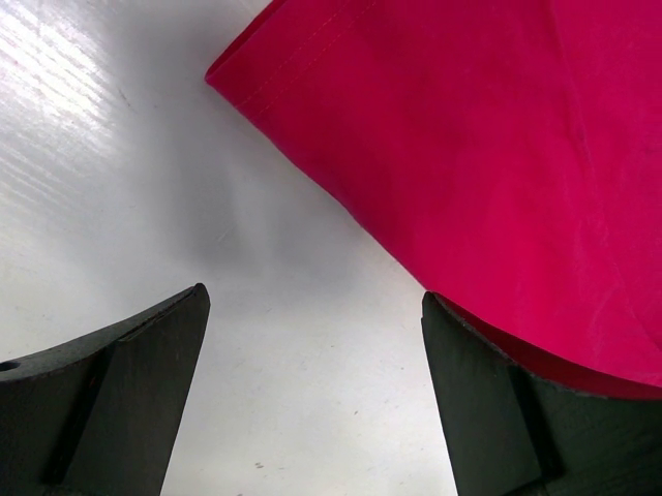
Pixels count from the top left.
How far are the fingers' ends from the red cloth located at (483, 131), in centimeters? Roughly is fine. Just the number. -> 12
